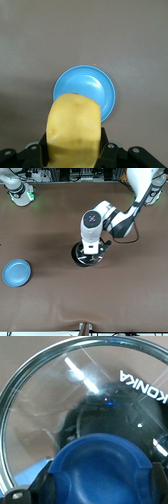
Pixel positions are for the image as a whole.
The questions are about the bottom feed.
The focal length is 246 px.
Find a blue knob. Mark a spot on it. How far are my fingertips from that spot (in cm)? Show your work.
Where the fingertips would meet: pixel (104, 483), depth: about 16.4 cm
Blue knob: pixel (101, 480), depth: about 13.8 cm
Forward = object depth - fingertip depth = 13.8 - 16.4 = -2.6 cm
Right of the fingertips: about 0.0 cm
Down from the fingertips: about -1.1 cm
Distance = sqrt(forward^2 + right^2 + down^2) = sqrt((-2.6)^2 + 0.0^2 + (-1.1)^2) = 2.8 cm
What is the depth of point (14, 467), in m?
0.350
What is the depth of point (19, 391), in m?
0.176
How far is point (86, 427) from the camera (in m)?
0.210
